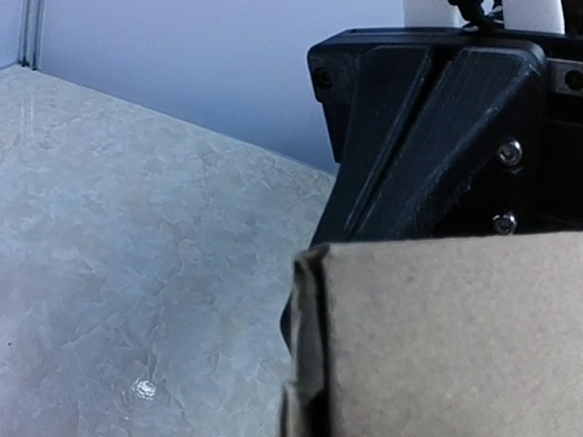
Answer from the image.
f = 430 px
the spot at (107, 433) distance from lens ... 23 cm.
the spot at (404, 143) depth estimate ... 8 cm.
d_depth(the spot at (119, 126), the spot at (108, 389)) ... 27 cm.
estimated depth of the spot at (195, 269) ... 37 cm.
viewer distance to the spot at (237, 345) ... 32 cm.
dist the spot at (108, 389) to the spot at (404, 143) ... 26 cm.
